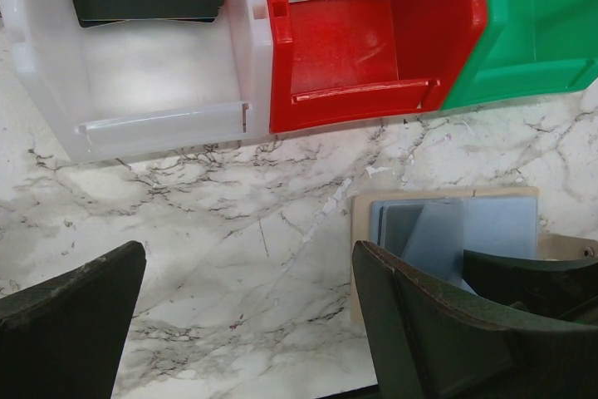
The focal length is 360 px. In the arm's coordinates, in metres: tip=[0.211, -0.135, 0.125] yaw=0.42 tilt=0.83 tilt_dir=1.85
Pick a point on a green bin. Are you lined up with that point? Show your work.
Green bin: at (544, 53)
Going straight down, the gripper lands at: (231, 221)
Error right in the image ≈ 0.243 m
Error up in the image ≈ 0.130 m
Image right, in the arm's axes = (cos(yaw), sin(yaw)) = (cos(0.42), sin(0.42)) = (0.913, 0.408)
Image up, in the arm's axes = (-sin(yaw), cos(yaw)) = (-0.408, 0.913)
Move = error right · image right + error up · image up = 0.243 · (0.913, 0.408) + 0.130 · (-0.408, 0.913) = (0.169, 0.218) m
New position = tip + move = (0.211, -0.135) + (0.169, 0.218) = (0.380, 0.083) m
Distance to move = √(0.169² + 0.218²) = 0.276 m
Lined up (within 0.02 m)? 0.276 ≥ 0.02, so no
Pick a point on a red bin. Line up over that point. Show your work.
Red bin: at (373, 54)
Going straight down, the gripper lands at: (231, 221)
Error right in the image ≈ 0.104 m
Error up in the image ≈ 0.123 m
Image right, in the arm's axes = (cos(yaw), sin(yaw)) = (cos(0.42), sin(0.42)) = (0.913, 0.408)
Image up, in the arm's axes = (-sin(yaw), cos(yaw)) = (-0.408, 0.913)
Move = error right · image right + error up · image up = 0.104 · (0.913, 0.408) + 0.123 · (-0.408, 0.913) = (0.045, 0.155) m
New position = tip + move = (0.211, -0.135) + (0.045, 0.155) = (0.256, 0.020) m
Distance to move = √(0.045² + 0.155²) = 0.161 m
Lined up to begin with (within 0.02 m)? 0.161 ≥ 0.02, so no
